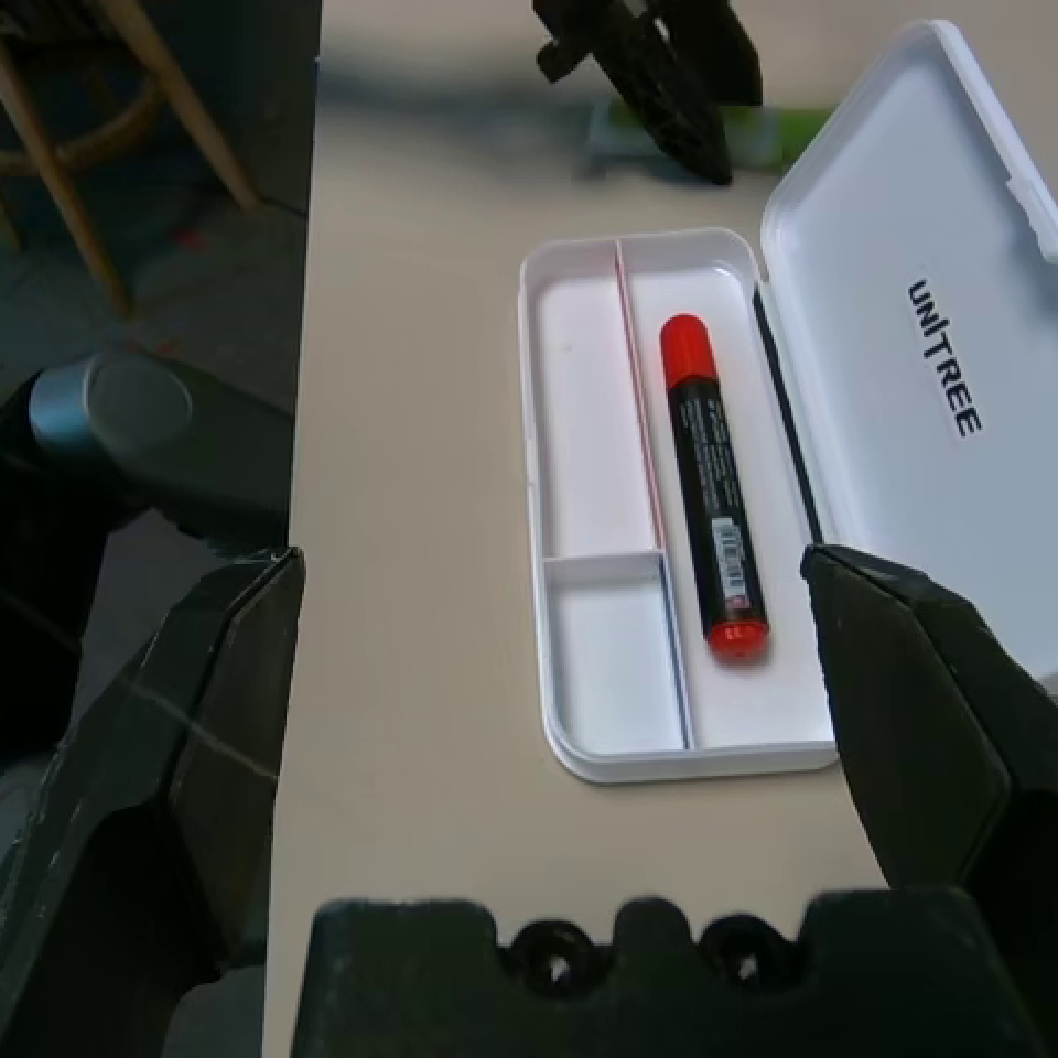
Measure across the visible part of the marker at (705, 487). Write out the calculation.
True span ~ 1.6 cm
Edges: (683, 492), (737, 482)
Span in the image = sqrt((737 - 683)**2 + (492 - 482)**2) = 55 px
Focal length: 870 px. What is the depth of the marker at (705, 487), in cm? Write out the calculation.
Distance from the camera = focal length * true span / span in the image = 870 * 1.6 / 55 = 25.3 cm
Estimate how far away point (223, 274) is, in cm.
147.8
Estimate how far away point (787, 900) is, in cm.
21.7
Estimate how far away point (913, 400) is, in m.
0.241
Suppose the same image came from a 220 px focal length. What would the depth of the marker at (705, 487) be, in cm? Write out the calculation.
Distance from the camera = focal length * true span / span in the image = 220 * 1.6 / 55 = 6.4 cm
